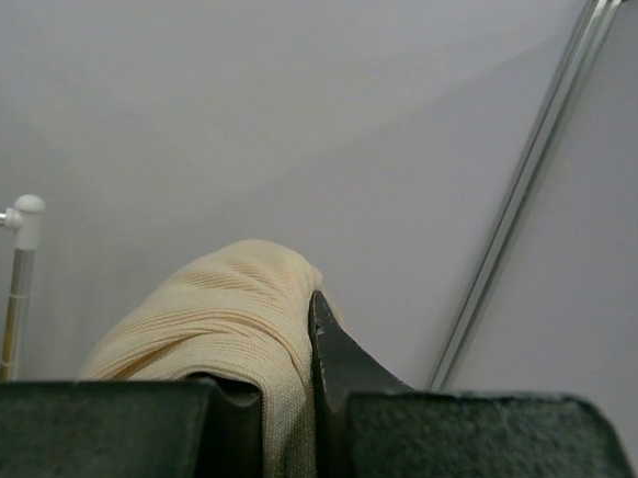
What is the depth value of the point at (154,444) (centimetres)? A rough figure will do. 3 centimetres
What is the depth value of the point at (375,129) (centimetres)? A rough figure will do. 65 centimetres
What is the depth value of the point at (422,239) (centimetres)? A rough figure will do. 71 centimetres
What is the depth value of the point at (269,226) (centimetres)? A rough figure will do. 68 centimetres
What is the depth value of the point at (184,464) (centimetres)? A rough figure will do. 3 centimetres
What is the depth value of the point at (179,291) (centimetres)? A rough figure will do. 11 centimetres
